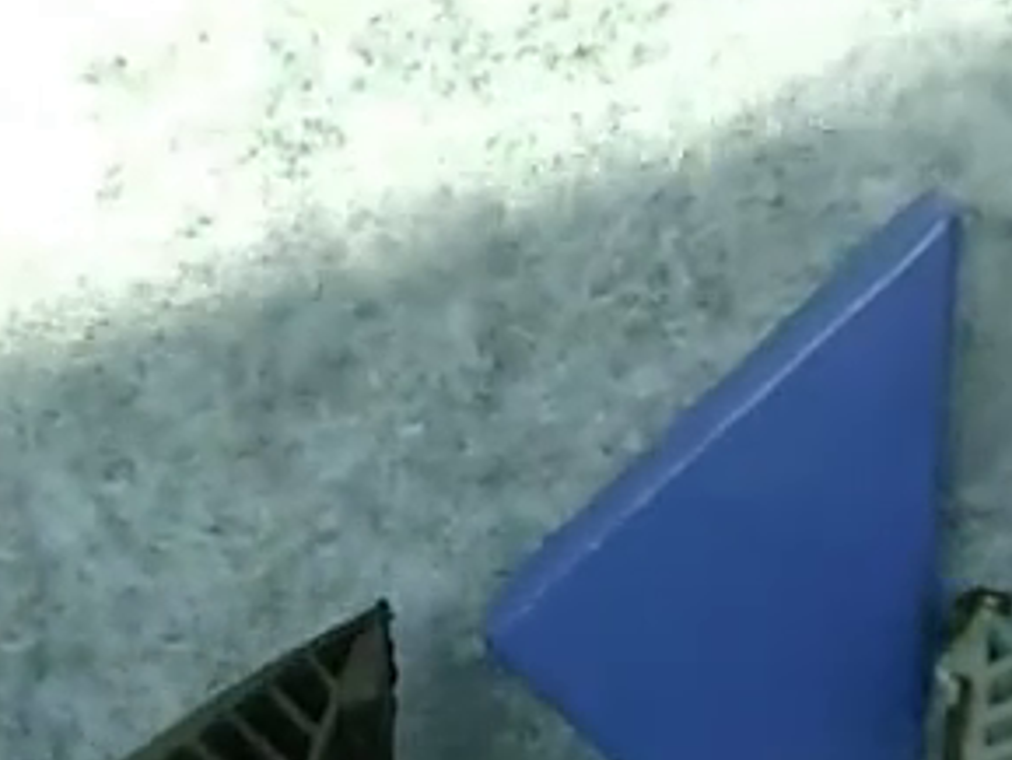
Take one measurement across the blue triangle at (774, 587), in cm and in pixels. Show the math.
Real size ≈ 3.2 cm
Endpoints: (516, 572), (938, 598)
Size in the image = √((938 − 516)² + (598 − 572)²) = 423 px
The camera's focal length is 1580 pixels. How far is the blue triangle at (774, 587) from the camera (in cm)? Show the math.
Depth = focal length × real size ÷ size in the image = 1580 × 3.2 ÷ 423 = 12.0 cm
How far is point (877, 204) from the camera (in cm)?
11.8
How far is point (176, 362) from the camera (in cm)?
12.5
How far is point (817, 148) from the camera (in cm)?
11.7
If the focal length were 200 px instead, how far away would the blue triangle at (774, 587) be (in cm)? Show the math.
Depth = focal length × real size ÷ size in the image = 200 × 3.2 ÷ 423 = 1.5 cm
